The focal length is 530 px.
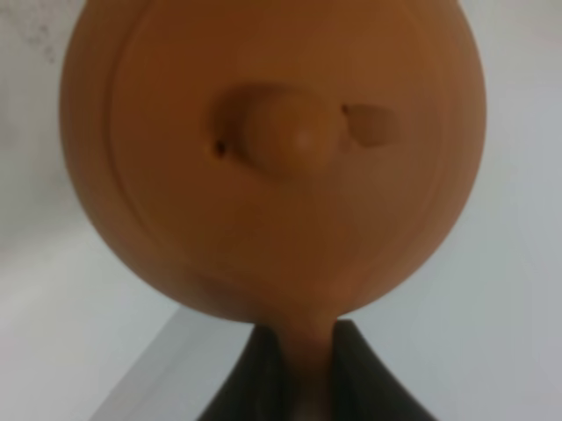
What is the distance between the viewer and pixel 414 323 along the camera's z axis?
16.42 inches

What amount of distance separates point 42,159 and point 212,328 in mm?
261

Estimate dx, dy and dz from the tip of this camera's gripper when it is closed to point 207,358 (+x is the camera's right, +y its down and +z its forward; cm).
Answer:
(-6.2, 8.6, 30.7)

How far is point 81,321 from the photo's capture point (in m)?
0.305

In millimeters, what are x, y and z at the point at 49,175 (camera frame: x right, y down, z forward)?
(-88, -15, 205)

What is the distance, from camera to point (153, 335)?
0.414m

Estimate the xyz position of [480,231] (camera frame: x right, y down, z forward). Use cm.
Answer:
(15.4, 1.3, 40.8)

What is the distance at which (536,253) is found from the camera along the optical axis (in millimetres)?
403

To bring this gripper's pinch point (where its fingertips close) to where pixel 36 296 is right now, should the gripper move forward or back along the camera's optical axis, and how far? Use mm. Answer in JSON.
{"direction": "forward", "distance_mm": 131}

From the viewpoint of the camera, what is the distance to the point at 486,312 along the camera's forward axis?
411mm

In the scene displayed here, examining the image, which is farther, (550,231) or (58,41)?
(550,231)

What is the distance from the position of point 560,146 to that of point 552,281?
0.335 ft

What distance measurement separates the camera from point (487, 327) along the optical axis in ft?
1.352

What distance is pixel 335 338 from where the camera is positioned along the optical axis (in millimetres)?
105

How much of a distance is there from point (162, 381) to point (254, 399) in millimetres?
371

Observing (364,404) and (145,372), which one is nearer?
(364,404)

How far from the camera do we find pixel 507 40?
40.3cm

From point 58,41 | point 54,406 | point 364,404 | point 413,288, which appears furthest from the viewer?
point 413,288

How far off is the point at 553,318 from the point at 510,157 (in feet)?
0.417

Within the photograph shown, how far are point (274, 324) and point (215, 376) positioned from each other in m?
0.334

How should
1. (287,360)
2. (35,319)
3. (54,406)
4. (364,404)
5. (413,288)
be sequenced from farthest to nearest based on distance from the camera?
1. (413,288)
2. (54,406)
3. (35,319)
4. (287,360)
5. (364,404)

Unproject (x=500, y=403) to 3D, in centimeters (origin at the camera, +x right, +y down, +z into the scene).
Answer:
(17.3, 14.8, 41.6)

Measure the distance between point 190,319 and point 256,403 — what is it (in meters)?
0.358

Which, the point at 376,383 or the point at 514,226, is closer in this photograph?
the point at 376,383

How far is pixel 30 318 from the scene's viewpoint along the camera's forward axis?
258 mm

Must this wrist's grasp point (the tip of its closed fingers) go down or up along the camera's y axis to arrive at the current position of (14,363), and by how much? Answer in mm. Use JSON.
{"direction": "down", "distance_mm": 46}

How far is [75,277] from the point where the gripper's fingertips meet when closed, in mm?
185
